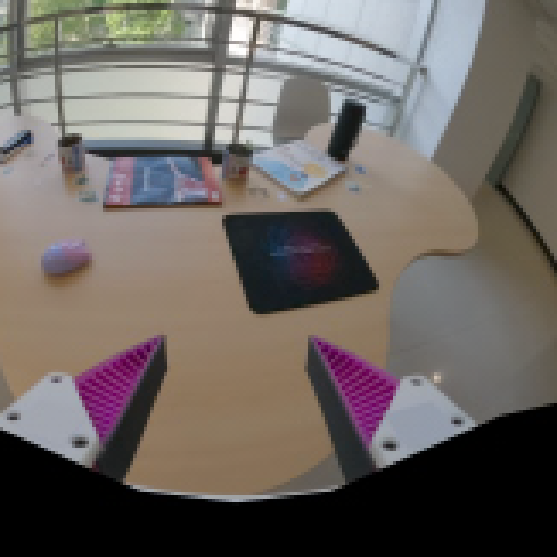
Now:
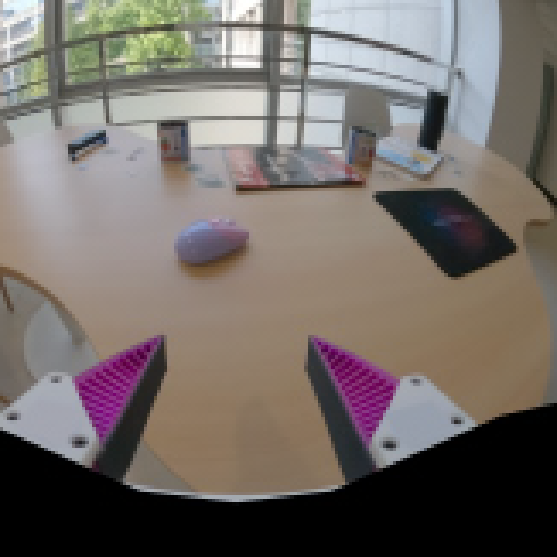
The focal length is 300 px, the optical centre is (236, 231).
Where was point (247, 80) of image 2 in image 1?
[195, 60]
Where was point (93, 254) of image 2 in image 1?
out of view
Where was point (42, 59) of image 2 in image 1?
[5, 35]
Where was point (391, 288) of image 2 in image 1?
[183, 315]
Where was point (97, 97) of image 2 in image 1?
[51, 72]
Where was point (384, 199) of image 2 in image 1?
[230, 223]
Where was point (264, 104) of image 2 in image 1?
[209, 84]
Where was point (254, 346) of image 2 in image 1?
[68, 341]
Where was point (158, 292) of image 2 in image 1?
[26, 294]
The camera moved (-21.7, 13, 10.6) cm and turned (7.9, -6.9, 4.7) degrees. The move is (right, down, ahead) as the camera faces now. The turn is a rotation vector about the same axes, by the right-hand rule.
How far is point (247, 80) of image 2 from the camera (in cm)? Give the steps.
In image 1: (195, 60)
Lens distortion: too large to triangulate
Estimated depth ≈ 180.4 cm
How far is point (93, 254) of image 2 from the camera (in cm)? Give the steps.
In image 1: out of view, so can't triangulate
Estimated depth ≈ 39.1 cm
